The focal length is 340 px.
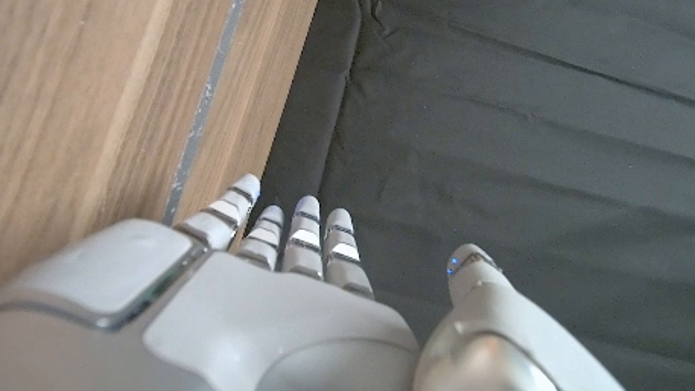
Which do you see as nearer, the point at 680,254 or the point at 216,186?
the point at 216,186

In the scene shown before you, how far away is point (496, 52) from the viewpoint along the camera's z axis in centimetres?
52.4

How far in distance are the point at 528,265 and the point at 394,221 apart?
0.211 meters

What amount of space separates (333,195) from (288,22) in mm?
221

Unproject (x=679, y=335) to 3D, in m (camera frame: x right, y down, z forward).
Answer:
(0.501, 0.196, 0.535)

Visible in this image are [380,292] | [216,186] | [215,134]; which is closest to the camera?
[215,134]

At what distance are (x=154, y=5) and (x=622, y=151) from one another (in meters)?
0.635

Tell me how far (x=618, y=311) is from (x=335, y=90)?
525 mm

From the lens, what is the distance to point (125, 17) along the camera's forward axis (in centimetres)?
13.8

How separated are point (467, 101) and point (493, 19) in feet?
0.405

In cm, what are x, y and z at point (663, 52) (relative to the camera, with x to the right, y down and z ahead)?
(48.5, -20.4, 54.5)

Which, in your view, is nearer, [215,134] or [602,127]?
[215,134]

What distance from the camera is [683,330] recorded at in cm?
53.6

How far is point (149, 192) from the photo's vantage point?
7.74 inches

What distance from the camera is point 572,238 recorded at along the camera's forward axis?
0.525 metres

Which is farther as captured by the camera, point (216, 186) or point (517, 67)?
point (517, 67)

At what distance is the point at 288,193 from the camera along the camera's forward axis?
0.494 meters

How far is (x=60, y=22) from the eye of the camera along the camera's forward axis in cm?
11.0

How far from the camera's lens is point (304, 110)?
0.500 metres

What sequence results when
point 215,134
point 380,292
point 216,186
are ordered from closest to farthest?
point 215,134, point 216,186, point 380,292

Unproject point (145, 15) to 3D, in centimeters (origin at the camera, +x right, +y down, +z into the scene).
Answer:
(-9.2, -7.5, 15.0)

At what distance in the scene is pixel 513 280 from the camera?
20.33 inches

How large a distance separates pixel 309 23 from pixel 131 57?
1.282 ft
